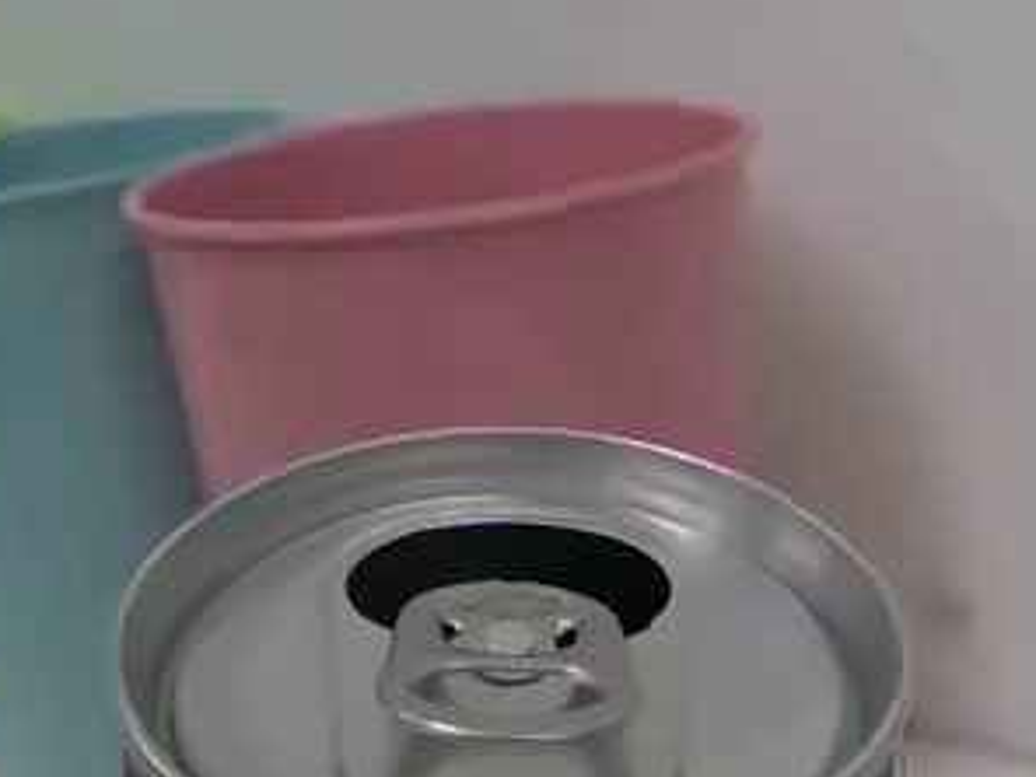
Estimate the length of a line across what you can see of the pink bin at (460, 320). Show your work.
True span ~ 14.4 cm
Opposite edges: (161, 310), (748, 279)
Apparent span = sqrt((748 - 161)**2 + (310 - 279)**2) = 588 px
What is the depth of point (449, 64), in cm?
47.5
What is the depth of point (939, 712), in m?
0.466
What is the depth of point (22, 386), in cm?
40.6
